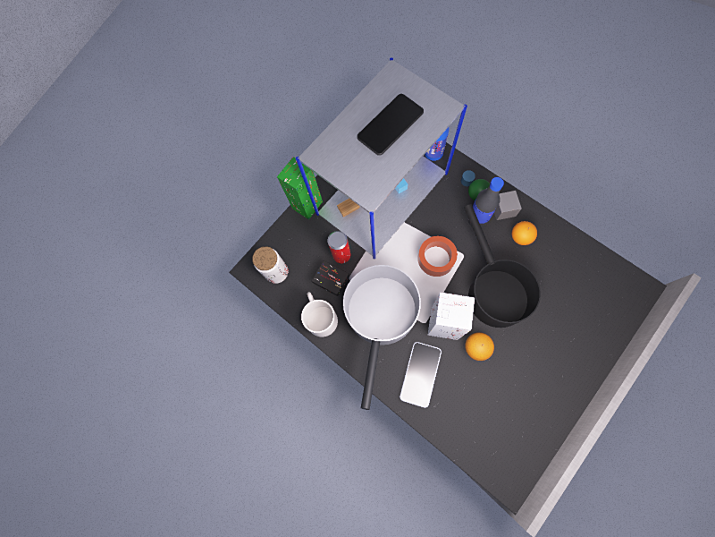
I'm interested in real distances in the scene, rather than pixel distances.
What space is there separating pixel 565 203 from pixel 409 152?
1509mm

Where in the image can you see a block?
(347, 207)

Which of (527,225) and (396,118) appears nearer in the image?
(396,118)

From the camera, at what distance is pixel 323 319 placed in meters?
1.225

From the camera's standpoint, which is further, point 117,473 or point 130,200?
point 130,200

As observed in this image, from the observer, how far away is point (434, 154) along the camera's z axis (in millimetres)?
1313

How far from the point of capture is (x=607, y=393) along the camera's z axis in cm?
107.6

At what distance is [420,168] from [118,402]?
1.762m

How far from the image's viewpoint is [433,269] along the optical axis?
1201mm

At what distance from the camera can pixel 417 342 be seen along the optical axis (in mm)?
1189

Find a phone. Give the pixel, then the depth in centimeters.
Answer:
(420, 374), 116.3 centimeters

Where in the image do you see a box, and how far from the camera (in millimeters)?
(299, 188), 1138 millimeters

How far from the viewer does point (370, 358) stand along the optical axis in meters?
1.071

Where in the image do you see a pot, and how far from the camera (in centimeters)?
(380, 312), 122.0 centimeters

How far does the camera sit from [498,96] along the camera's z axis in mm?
2381

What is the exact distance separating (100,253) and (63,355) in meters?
0.530

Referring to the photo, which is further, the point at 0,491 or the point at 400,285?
the point at 0,491

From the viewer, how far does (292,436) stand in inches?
76.69

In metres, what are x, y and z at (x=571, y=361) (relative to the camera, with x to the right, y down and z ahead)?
(0.574, 0.248, 1.159)

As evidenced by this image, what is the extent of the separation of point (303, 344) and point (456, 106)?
53.82 inches

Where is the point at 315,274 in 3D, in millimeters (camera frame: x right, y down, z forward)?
(-119, 17, 1239)
